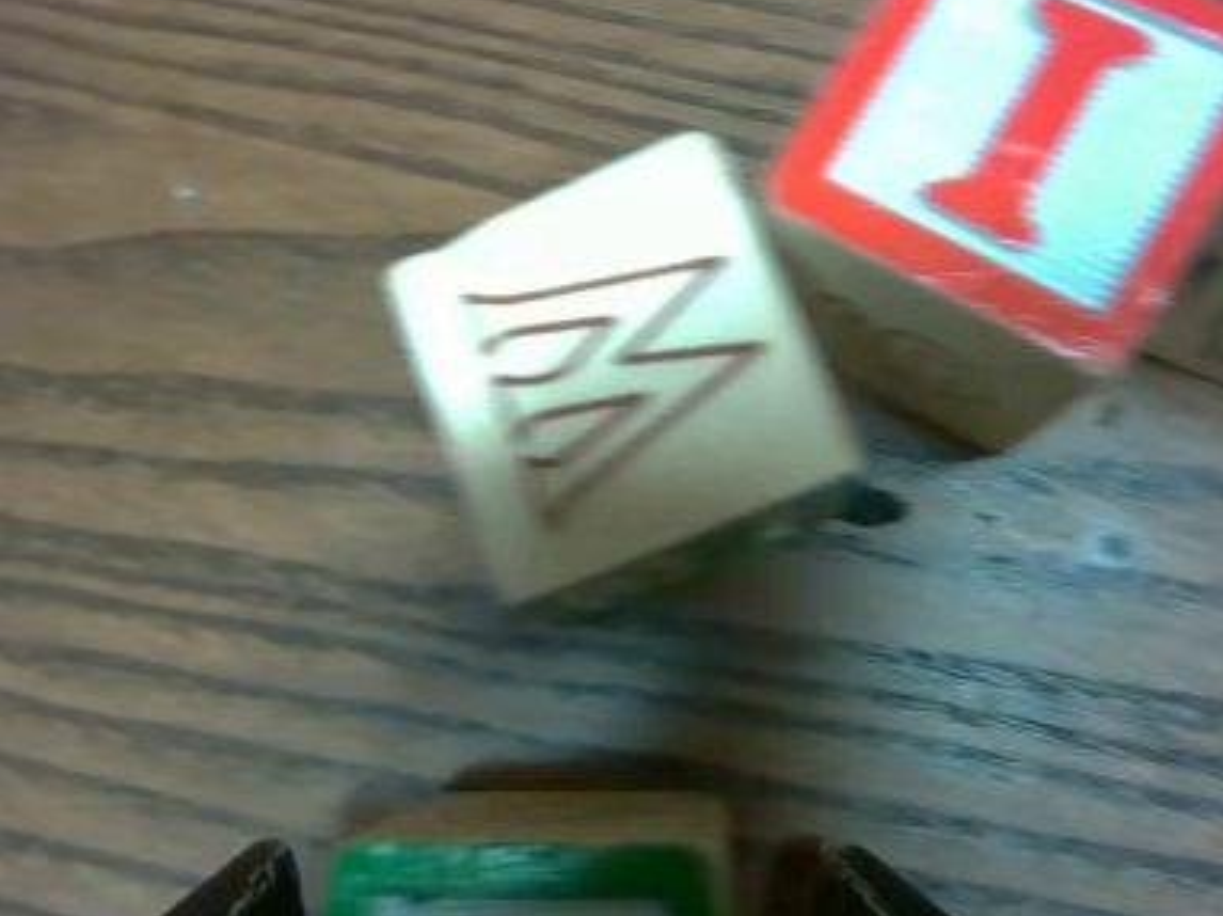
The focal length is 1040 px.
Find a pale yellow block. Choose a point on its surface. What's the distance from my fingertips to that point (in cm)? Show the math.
Where the fingertips would meet: at (548, 903), depth ~ 9.5 cm
Pale yellow block: at (606, 334), depth ~ 8.1 cm
Forward = object depth - fingertip depth = 8.1 - 9.5 = -1.4 cm
Right of the fingertips ~ 0.5 cm
Down from the fingertips ~ -4.9 cm
Total distance = sqrt(forward**2 + right**2 + down**2) = sqrt((-1.4)**2 + 0.5**2 + (-4.9)**2) = 5.1 cm
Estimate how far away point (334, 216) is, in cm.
12.0
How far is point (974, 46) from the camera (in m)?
0.079
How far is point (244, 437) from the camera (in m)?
0.118
